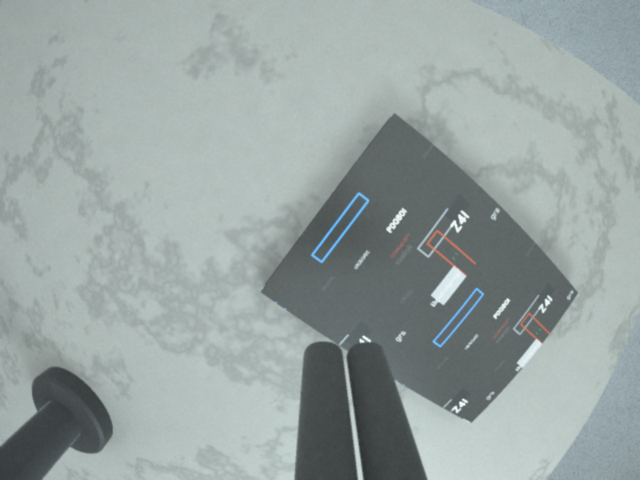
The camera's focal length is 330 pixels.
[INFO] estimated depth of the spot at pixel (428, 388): 20 cm
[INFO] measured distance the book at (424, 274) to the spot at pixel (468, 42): 15 cm
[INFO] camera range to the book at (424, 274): 18 cm
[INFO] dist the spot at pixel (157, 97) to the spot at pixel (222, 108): 5 cm
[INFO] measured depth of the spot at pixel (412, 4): 17 cm
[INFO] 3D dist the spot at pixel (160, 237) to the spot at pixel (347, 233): 12 cm
